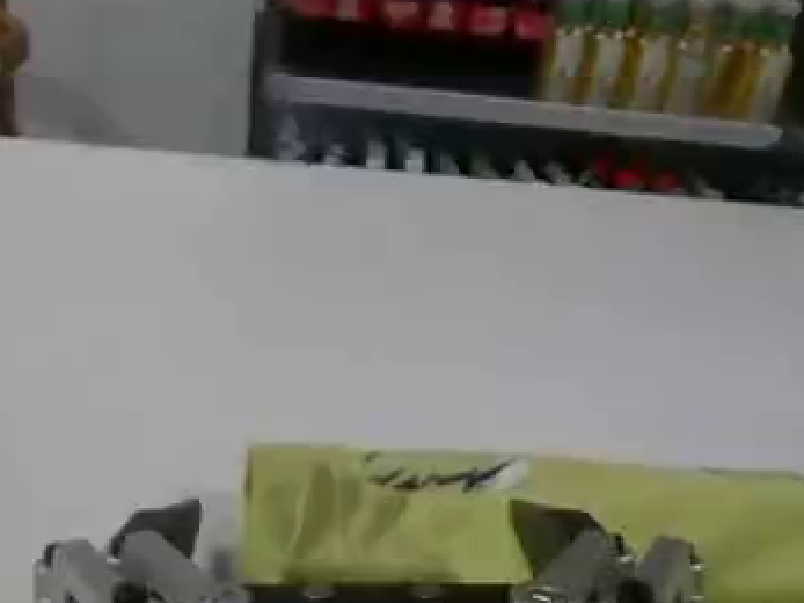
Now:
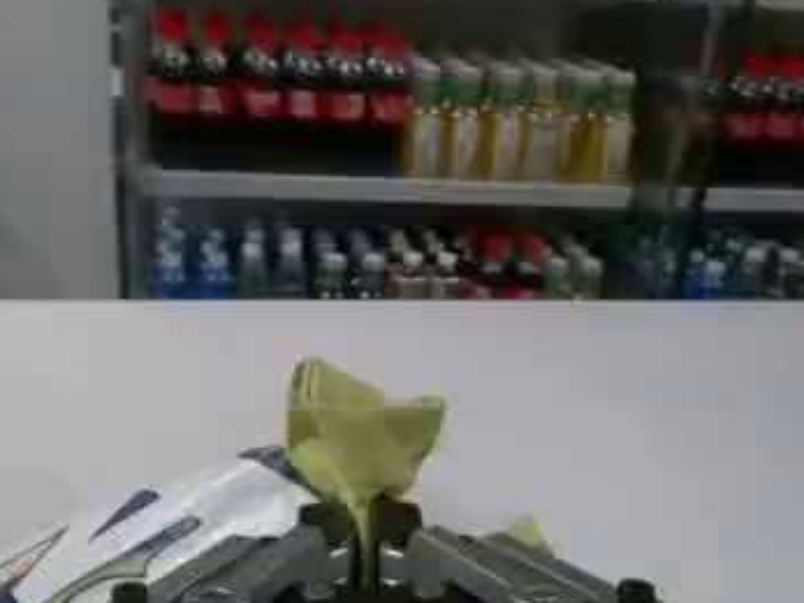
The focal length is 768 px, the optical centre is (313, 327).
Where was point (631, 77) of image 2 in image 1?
[795, 7]
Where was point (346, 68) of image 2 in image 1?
out of view
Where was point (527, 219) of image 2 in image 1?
[663, 155]
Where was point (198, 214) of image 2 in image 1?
[321, 130]
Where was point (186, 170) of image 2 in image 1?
[317, 77]
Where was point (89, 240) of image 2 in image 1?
[204, 153]
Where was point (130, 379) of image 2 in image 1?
[310, 223]
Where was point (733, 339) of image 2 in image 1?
out of view
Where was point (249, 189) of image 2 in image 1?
[380, 101]
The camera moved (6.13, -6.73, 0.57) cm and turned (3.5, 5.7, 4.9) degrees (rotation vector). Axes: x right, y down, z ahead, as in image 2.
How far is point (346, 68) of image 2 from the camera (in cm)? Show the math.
Match in image 1: out of view, so can't triangulate
Estimated depth ≈ 128.0 cm
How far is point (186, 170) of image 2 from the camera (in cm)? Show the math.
Match in image 1: (317, 77)
Lens distortion: small
Without the rotation = (317, 77) rotated by (-3.5, -5.7, -4.9) degrees = (222, 130)
Parallax in y = 130 - 170 = -40 px
Pixels from centre = 130 - 327 = -197 px
Depth = (focal length * move down - pixels from centre * move ahead) / parallax = (768 * (-6.73) - (-197) * 0.57) / (-40) = (-5168.64 - (-112.29)) / (-40) = -5056.35 / (-40) = 126.4 cm
